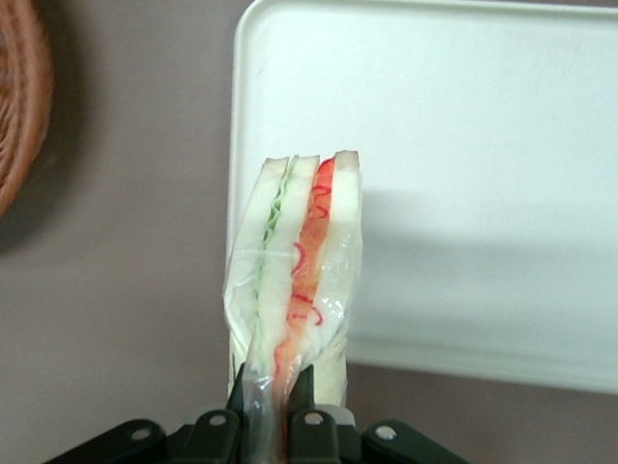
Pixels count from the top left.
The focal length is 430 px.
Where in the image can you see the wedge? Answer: <298, 263>
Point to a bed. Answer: Not found
